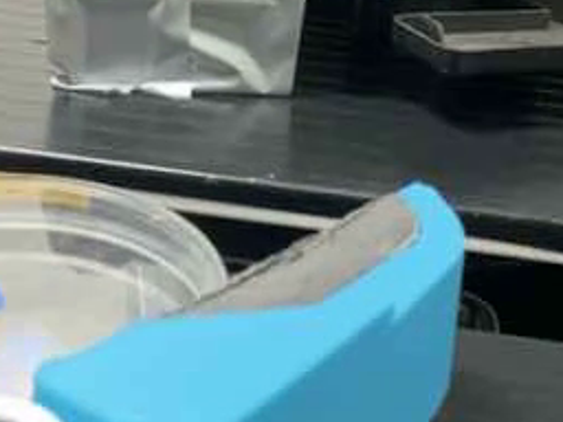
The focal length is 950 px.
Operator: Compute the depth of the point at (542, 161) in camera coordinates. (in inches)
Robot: approximately 12.3 inches
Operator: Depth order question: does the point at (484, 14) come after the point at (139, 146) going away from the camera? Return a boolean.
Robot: true
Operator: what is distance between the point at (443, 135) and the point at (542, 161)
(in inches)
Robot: approximately 1.3 inches
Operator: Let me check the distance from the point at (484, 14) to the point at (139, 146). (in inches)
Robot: approximately 5.8 inches
